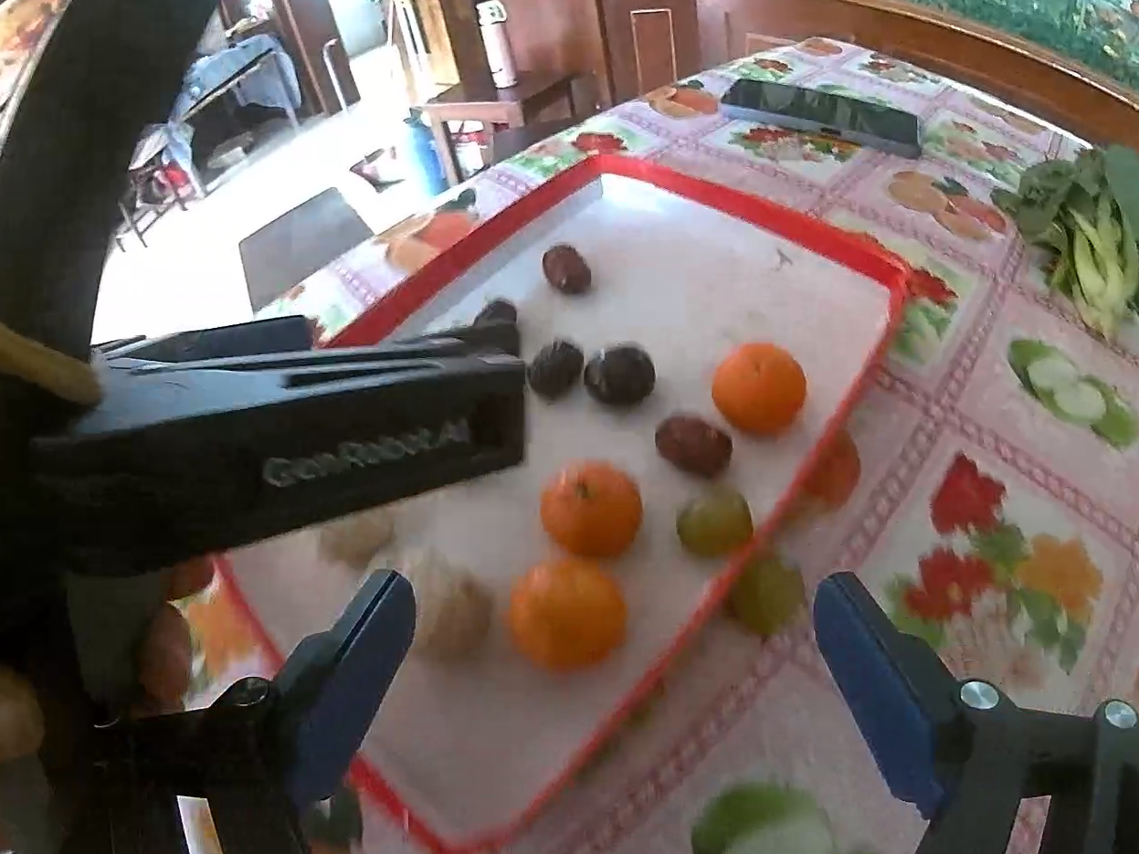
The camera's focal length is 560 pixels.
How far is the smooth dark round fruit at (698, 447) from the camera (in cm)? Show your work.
Physical span ≈ 2.9 cm
Endpoints: (658, 427), (729, 463)
Span in pixels = √((729 - 658)² + (463 - 427)²) = 80 px
Distance from the camera = focal length × physical span / span in pixels = 560 × 2.9 / 80 = 20.3 cm
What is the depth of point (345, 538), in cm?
18.8
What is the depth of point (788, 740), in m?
0.15
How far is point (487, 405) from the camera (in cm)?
9.1
